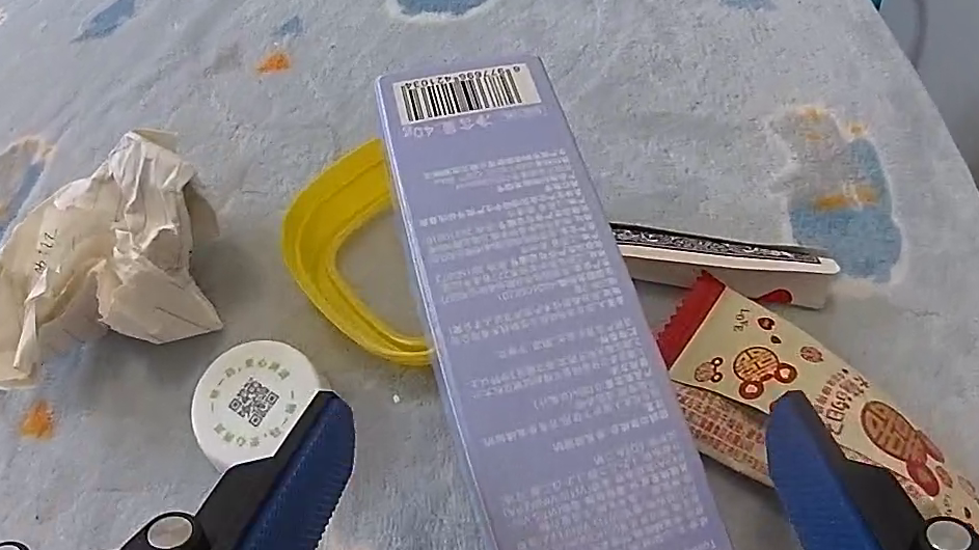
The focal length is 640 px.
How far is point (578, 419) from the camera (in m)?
0.119
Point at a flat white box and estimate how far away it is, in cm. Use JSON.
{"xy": [724, 260], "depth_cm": 17.8}
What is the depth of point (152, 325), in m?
0.147
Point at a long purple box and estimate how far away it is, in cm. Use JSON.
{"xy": [547, 375], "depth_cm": 12.2}
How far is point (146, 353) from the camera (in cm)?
16.2
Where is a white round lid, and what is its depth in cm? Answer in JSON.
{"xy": [256, 406], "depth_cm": 14.6}
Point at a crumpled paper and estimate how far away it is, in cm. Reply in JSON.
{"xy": [106, 260], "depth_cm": 14.7}
